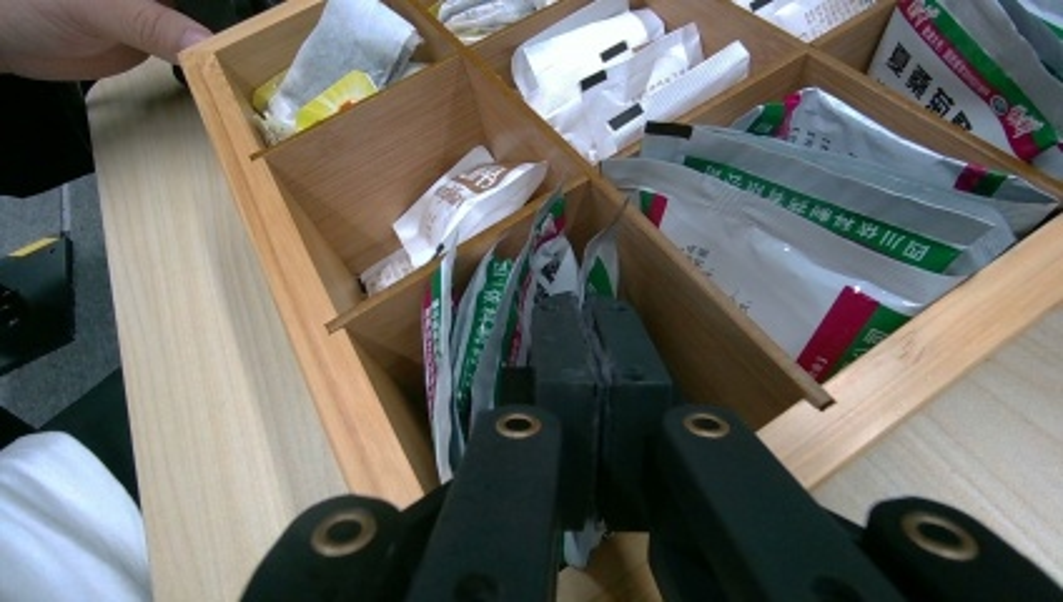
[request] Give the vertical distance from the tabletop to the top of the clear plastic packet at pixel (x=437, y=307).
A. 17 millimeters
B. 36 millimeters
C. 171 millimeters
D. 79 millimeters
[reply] D
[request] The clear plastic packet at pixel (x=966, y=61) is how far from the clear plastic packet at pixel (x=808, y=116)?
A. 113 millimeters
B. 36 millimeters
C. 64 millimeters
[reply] B
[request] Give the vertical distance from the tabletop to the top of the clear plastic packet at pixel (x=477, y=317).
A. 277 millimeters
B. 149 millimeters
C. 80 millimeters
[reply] C
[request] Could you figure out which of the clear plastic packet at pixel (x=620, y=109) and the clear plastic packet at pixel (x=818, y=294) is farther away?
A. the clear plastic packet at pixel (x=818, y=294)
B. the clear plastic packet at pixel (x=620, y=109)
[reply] B
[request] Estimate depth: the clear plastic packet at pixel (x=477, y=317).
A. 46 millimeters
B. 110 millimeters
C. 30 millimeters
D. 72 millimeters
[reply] B
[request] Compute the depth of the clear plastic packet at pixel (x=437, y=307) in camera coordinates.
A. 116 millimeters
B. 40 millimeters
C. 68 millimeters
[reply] A
